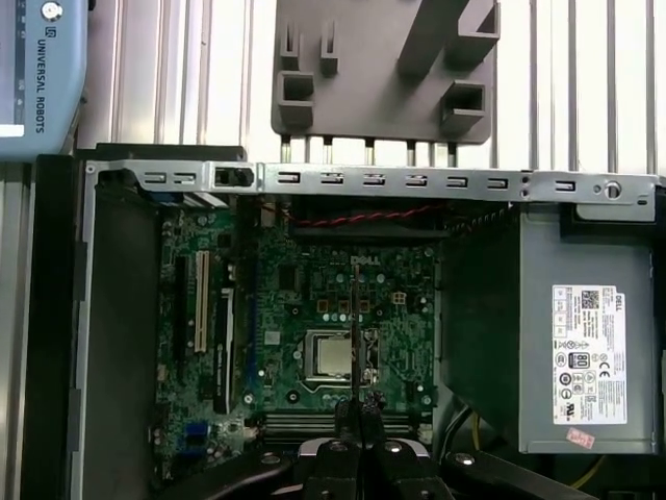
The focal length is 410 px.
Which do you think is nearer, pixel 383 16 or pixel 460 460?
pixel 460 460

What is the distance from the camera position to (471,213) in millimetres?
279

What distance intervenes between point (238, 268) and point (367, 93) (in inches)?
8.25

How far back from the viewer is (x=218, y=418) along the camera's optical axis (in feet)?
1.182

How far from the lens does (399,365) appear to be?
37.0 cm

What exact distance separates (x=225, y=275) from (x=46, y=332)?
0.528 feet

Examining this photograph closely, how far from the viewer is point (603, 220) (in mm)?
224

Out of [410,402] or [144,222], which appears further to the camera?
[410,402]

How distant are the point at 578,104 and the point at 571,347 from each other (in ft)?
0.919

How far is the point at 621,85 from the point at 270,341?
1.375 ft

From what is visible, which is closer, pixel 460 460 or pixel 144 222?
pixel 460 460

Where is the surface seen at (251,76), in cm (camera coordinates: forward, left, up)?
(38.7, 7.6, 16.9)

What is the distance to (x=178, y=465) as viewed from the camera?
13.86 inches

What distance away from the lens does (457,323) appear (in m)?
0.336

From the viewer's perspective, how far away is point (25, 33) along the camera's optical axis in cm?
34.2

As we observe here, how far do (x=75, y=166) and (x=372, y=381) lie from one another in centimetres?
27.9

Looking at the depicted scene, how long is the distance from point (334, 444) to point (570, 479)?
1.075 ft

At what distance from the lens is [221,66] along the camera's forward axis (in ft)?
1.268

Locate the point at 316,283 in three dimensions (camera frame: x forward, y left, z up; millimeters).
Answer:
(370, 13, -25)

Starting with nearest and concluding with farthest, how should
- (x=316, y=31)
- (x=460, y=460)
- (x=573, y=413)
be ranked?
(x=460, y=460) → (x=573, y=413) → (x=316, y=31)

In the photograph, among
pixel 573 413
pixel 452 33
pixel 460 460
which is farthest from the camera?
pixel 452 33

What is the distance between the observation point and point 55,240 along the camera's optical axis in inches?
8.17

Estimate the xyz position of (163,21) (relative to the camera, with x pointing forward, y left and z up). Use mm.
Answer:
(386, 159, 222)
